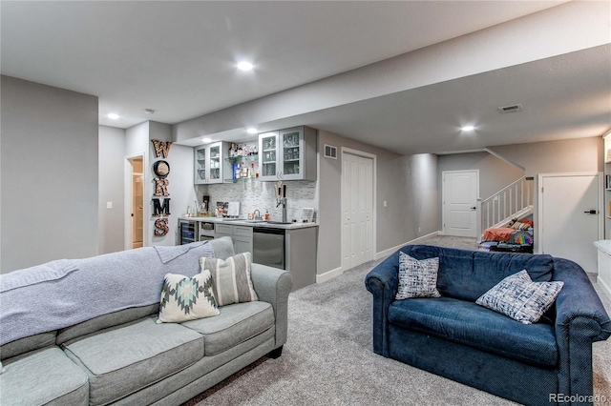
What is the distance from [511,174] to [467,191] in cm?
115

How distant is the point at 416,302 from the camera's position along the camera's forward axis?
7.66ft

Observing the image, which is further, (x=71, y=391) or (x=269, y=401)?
(x=269, y=401)

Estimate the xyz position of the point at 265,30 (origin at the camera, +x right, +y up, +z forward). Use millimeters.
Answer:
(-323, 1403, 2416)

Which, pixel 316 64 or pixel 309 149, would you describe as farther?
pixel 309 149

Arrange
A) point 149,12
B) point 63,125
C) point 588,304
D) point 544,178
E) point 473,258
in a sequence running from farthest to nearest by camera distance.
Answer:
point 544,178 → point 63,125 → point 473,258 → point 149,12 → point 588,304

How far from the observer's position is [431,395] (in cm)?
195

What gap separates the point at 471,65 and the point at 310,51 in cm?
139

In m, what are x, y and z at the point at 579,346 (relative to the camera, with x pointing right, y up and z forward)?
(1.54, -0.80, 1.66)

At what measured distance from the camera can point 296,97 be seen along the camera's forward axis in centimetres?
365

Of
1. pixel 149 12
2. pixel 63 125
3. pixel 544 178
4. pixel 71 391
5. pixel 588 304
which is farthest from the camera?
pixel 544 178

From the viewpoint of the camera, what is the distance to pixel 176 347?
1.69 metres

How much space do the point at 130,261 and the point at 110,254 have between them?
0.51 feet

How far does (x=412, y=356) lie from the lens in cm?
224

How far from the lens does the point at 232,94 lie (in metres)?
3.94

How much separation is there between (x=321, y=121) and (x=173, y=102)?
215 cm

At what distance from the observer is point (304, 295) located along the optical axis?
12.7 feet

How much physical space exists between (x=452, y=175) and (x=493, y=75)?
707 cm

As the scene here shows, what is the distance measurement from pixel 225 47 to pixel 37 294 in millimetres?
2314

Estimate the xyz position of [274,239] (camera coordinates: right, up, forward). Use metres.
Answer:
(-0.43, -0.51, 4.10)

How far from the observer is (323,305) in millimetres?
3521

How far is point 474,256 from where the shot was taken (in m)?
2.59

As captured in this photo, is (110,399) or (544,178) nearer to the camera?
(110,399)
